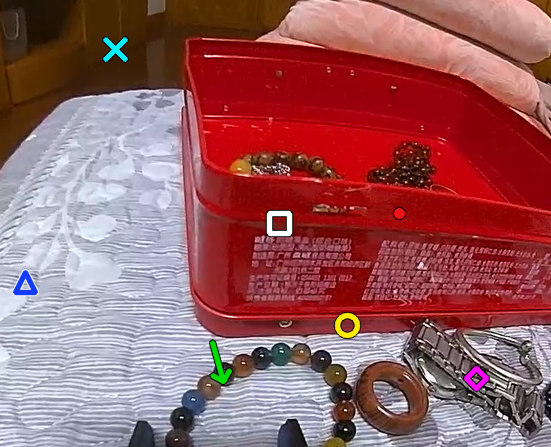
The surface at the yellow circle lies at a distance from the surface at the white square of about 6 centimeters.
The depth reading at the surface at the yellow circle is 16 centimeters.
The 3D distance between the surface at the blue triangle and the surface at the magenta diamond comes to 20 centimeters.
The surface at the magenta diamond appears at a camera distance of 15 centimeters.
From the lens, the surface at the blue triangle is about 16 centimeters away.
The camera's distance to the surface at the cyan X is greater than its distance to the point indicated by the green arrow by 211 centimeters.
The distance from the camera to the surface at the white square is 13 centimeters.
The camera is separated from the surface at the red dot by 13 centimeters.
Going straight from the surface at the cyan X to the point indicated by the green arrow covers 255 centimeters.
